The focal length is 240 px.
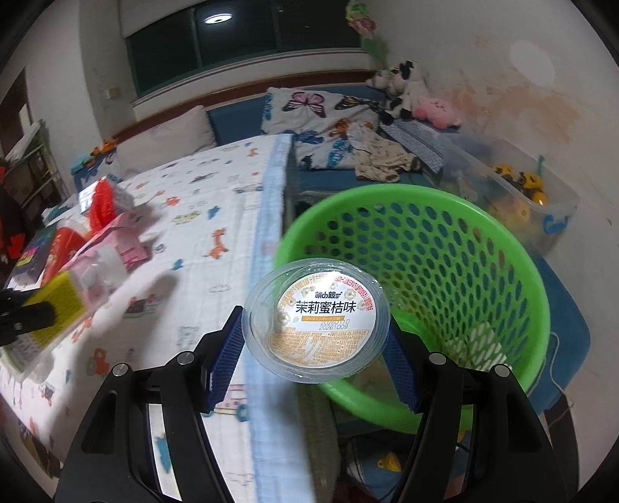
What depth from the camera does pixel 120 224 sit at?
0.753ft

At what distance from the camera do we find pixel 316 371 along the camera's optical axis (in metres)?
0.093

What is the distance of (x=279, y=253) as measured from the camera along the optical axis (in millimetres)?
210

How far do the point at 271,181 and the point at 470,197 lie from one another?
1.832 ft

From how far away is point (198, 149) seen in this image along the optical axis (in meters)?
1.056

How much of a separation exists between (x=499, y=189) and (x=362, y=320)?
581 mm

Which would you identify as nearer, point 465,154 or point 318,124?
point 465,154

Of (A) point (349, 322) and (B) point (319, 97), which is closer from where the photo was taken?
(A) point (349, 322)

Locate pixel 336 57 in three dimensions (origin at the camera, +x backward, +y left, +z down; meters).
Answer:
(-1.448, -0.210, -1.549)

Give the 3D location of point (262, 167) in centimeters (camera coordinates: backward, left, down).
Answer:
(-39.6, 8.2, -14.7)

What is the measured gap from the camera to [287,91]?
1013mm

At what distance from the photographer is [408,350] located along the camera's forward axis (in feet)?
0.267

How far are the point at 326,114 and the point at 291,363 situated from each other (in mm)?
1181

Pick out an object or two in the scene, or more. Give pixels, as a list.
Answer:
- clear toy bin (518, 196)
- clear round plastic cup (317, 321)
- green mesh basket (445, 247)

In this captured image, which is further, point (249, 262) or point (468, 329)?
point (468, 329)

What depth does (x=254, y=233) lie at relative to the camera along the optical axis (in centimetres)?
25.9

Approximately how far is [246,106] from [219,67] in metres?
0.853

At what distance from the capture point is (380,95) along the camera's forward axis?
1.089 m
